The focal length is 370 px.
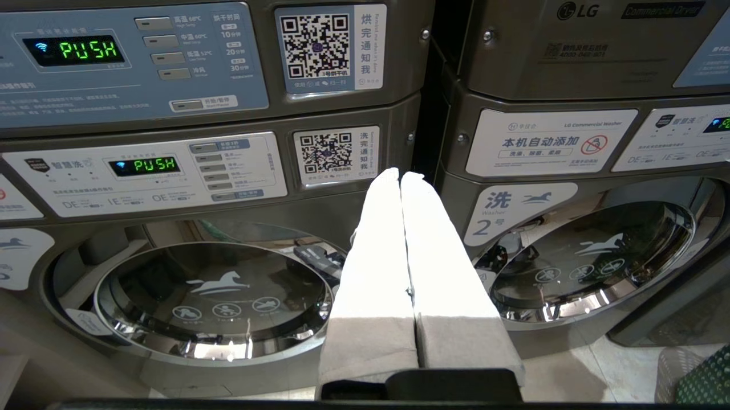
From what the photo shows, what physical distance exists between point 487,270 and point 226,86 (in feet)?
1.867

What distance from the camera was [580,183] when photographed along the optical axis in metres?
0.543

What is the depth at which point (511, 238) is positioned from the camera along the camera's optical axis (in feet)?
2.154

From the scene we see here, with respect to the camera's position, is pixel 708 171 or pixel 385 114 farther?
pixel 708 171

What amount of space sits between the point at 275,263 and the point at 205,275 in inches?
4.87

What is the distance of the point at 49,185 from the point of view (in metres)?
0.429

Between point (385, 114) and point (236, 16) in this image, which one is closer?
point (236, 16)

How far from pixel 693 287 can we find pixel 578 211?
0.621 metres

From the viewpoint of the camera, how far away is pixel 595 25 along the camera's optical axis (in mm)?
358

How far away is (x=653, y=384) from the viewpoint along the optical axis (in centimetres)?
116.7

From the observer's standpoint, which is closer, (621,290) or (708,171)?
(708,171)

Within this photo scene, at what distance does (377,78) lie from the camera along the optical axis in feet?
1.275

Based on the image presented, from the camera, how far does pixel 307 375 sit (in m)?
1.060

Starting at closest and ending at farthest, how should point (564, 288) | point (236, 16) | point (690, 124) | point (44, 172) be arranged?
point (236, 16) → point (44, 172) → point (690, 124) → point (564, 288)

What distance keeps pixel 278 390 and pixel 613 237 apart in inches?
38.66

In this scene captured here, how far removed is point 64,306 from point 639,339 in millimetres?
1531

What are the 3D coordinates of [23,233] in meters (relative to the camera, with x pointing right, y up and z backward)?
(-0.459, -0.033, -0.498)

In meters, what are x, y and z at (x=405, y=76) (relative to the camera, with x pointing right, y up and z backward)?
(0.043, 0.142, -0.399)

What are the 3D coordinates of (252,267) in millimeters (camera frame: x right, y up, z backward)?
(-194, -101, -645)

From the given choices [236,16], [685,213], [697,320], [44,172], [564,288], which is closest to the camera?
[236,16]

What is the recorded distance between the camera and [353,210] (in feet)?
1.800

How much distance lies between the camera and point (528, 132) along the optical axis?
46.1 cm

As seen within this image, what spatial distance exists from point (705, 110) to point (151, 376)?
4.022 feet
